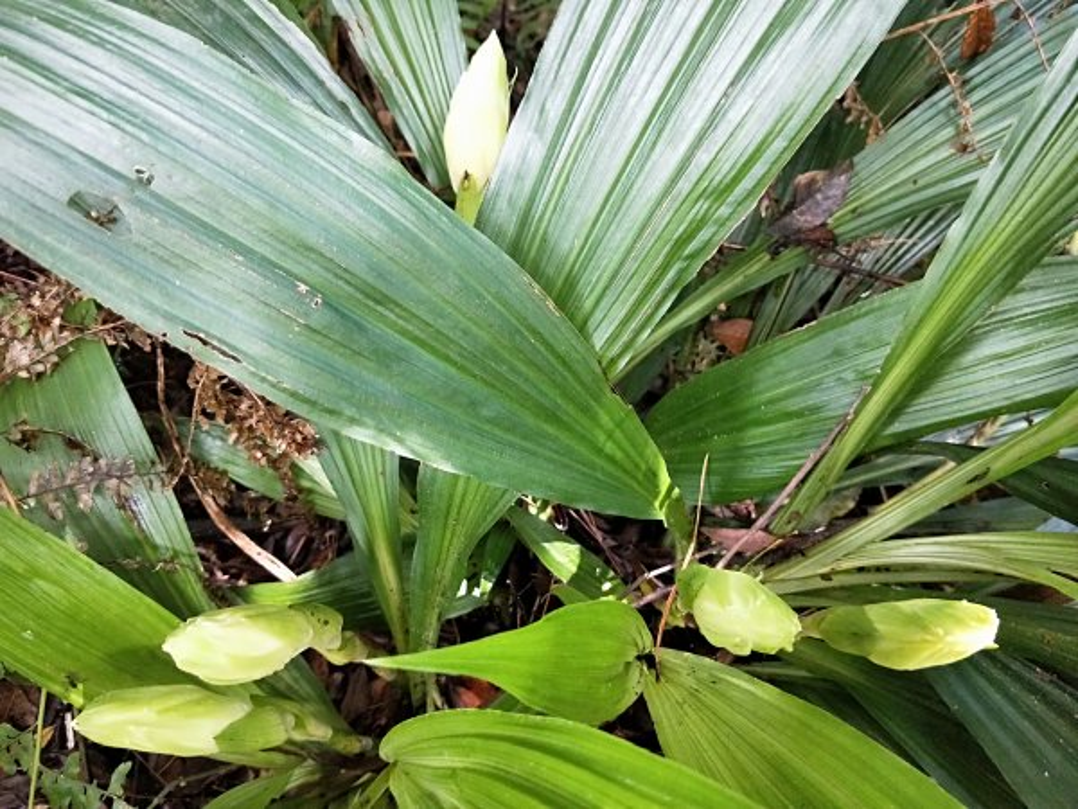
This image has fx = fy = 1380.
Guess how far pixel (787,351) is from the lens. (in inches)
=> 19.8
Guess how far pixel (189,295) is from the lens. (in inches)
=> 15.6
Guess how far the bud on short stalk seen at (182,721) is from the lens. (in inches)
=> 16.9
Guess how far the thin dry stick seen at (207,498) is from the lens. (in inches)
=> 21.3
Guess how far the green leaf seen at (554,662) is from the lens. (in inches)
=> 16.2
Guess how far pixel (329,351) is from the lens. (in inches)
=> 16.1
